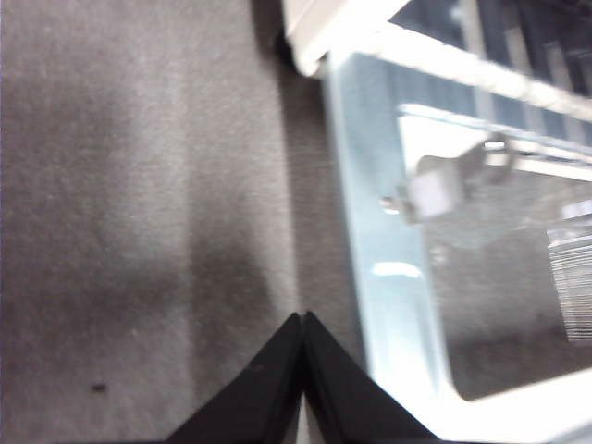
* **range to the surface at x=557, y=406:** 160 millimeters
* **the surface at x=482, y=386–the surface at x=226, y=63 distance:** 186 millimeters
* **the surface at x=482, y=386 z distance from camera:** 199 millimeters
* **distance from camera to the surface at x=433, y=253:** 206 millimeters
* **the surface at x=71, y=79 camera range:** 142 millimeters
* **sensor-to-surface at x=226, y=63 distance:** 174 millimeters
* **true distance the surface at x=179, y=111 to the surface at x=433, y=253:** 133 millimeters
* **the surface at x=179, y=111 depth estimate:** 159 millimeters
